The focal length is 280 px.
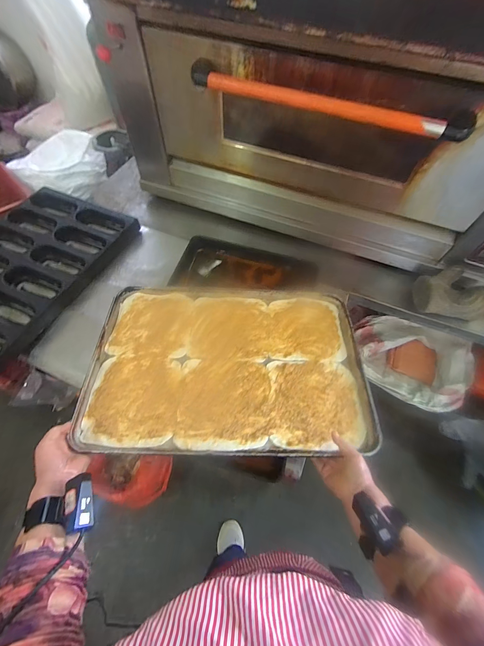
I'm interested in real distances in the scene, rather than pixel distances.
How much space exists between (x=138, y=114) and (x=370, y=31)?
2.143 ft

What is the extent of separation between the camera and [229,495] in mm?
1203

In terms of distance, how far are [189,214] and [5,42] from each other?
2014 millimetres

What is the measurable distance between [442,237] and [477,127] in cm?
30.4

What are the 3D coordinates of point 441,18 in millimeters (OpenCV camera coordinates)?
(345, -527, 481)

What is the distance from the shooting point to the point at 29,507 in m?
0.398

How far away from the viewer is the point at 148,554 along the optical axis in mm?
1085

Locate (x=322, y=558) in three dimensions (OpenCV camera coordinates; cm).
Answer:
(29.7, 87.3, 103.1)

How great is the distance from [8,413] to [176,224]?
1.304 meters

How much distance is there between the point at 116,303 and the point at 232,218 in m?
0.629

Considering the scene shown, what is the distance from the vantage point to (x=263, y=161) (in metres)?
0.836

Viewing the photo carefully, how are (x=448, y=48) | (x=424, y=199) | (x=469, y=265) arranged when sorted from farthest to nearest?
(x=469, y=265) > (x=424, y=199) > (x=448, y=48)

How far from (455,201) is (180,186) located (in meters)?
0.860

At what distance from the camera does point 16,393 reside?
1169 mm

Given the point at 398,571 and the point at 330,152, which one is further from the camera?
the point at 330,152

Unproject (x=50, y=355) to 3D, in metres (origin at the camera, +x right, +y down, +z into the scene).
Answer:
(-0.491, 0.084, 0.713)

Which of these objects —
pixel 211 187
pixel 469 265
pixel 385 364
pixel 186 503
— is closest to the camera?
pixel 469 265

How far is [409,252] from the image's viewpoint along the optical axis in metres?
0.895

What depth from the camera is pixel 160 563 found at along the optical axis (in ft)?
3.560

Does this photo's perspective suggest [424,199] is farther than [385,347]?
No

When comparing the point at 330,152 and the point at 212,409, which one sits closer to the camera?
the point at 212,409

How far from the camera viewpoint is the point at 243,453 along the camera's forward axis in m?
0.522

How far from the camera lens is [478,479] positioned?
3.872 ft
